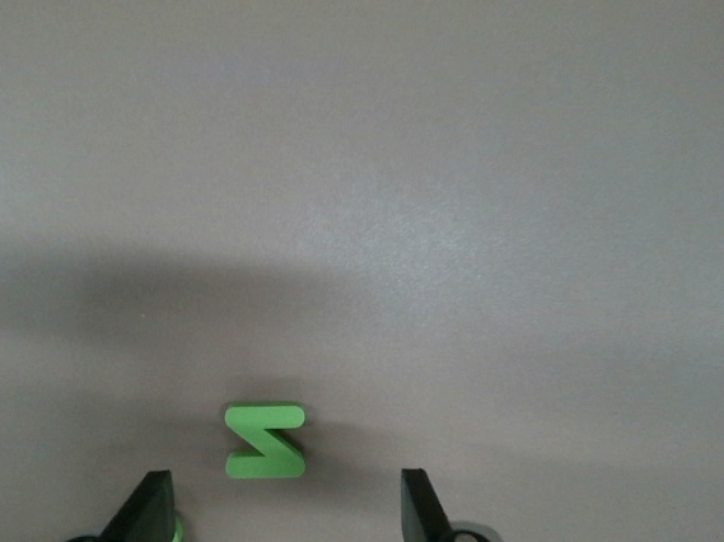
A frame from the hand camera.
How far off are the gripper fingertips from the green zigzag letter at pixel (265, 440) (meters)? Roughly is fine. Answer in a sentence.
From the fingertips, the distance to the green zigzag letter at pixel (265, 440) comes to 0.04 meters.
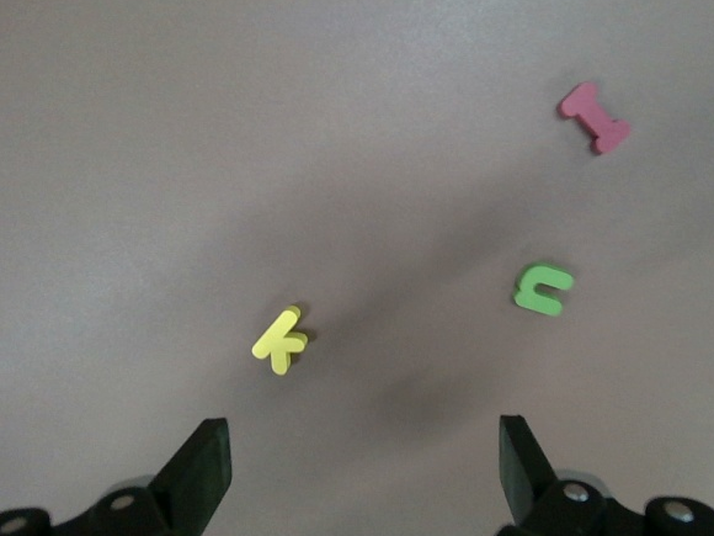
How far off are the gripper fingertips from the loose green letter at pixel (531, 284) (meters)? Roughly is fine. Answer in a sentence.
From the fingertips, the distance to the loose green letter at pixel (531, 284) comes to 0.11 meters.
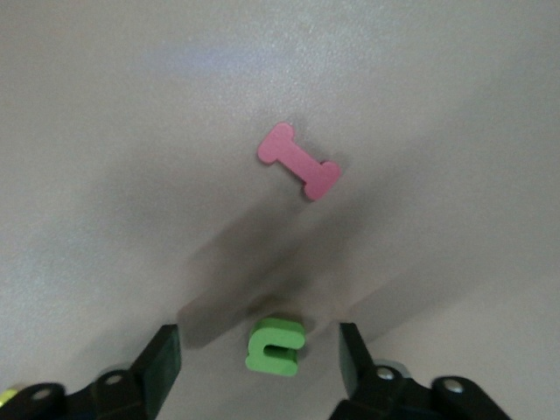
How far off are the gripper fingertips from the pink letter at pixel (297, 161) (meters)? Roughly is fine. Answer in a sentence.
From the fingertips, the distance to the pink letter at pixel (297, 161) comes to 0.09 meters.
